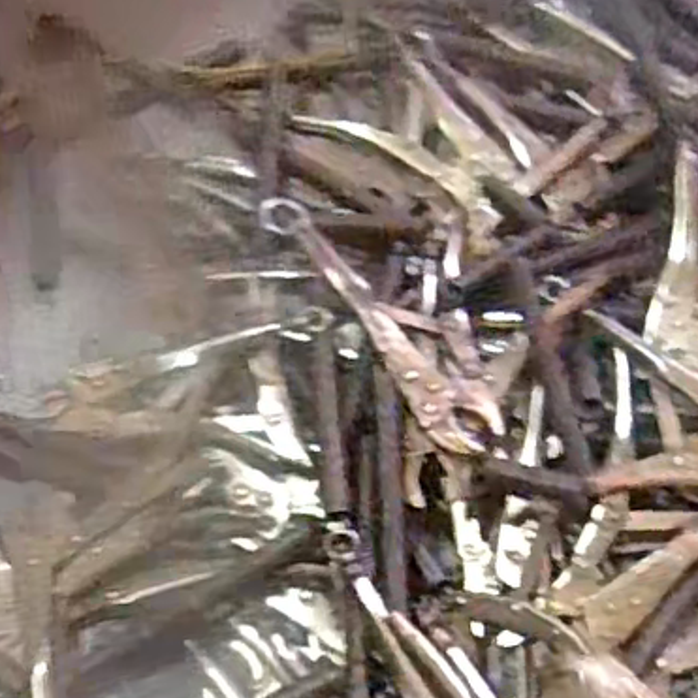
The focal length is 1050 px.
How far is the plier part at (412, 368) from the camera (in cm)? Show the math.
Edges: (257, 211), (490, 444)
Real size ≈ 24.7 cm
Apparent size = √((490 − 257)² + (444 − 211)²) = 330 px
Depth = focal length × real size ÷ apparent size = 1050 × 24.7 ÷ 330 = 78.6 cm
